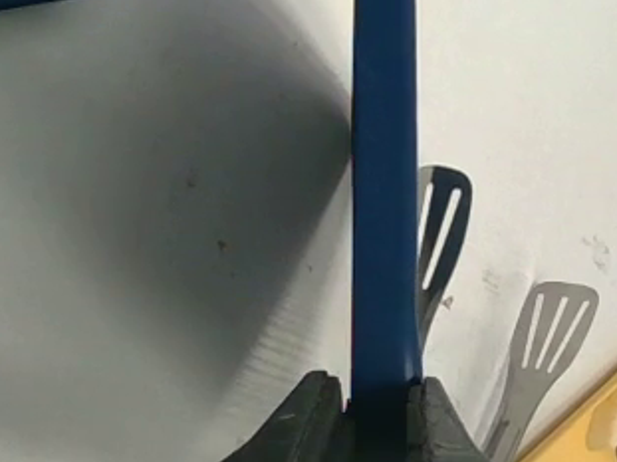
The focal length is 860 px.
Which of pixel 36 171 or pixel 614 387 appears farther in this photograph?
pixel 614 387

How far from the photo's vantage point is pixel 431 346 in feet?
1.355

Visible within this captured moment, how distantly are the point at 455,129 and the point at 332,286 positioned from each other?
4.38 inches

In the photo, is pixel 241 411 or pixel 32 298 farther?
pixel 241 411

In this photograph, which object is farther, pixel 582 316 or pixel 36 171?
pixel 582 316

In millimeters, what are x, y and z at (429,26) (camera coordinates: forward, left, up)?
(405, -58, 95)

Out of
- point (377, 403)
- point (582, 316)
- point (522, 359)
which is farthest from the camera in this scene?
point (582, 316)

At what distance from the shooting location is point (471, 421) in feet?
1.442

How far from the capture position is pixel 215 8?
12.68 inches

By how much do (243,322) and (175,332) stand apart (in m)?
0.030

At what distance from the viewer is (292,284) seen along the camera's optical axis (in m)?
0.350

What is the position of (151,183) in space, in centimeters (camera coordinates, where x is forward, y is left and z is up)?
(30.5, 5.3, 1.6)

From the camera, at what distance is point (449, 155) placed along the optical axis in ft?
1.372

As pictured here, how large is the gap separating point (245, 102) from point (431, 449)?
24.5 centimetres

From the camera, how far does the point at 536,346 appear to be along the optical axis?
1.567 ft

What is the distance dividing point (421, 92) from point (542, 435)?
0.219 meters

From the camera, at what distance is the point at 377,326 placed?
0.134 m

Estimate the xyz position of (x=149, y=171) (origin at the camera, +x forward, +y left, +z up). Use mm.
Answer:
(305, 53, 20)

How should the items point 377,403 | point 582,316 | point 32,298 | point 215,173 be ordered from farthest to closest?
point 582,316, point 215,173, point 32,298, point 377,403

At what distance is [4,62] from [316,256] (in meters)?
0.142

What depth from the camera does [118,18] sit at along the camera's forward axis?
0.296 meters

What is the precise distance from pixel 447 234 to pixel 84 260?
167mm

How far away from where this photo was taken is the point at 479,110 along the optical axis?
0.433m
